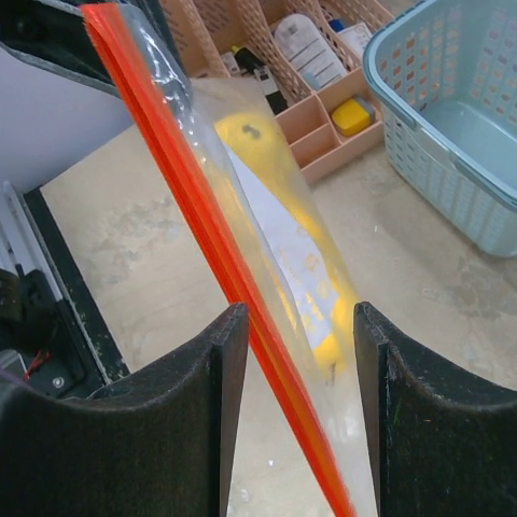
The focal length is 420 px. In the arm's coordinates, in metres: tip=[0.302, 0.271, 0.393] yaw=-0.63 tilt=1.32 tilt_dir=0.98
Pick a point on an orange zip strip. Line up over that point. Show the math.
Orange zip strip: at (108, 29)
Spot straight below the gripper: (358, 409)
Error right in the picture: about -0.043 m
Error up in the picture: about 0.062 m
Picture right, in the arm's axes = (cos(yaw), sin(yaw)) = (cos(-0.63), sin(-0.63)) = (0.808, -0.589)
Picture up, in the arm's axes = (-sin(yaw), cos(yaw)) = (0.589, 0.808)
Move = error right * picture right + error up * picture up = -0.043 * (0.808, -0.589) + 0.062 * (0.589, 0.808) = (0.002, 0.075) m
Goal = tip + move = (0.302, 0.271) + (0.002, 0.075) = (0.304, 0.346) m
Length of the move = sqrt(0.002^2 + 0.075^2) = 0.075 m
Lined up already (within 0.02 m)? 0.075 >= 0.02, so no
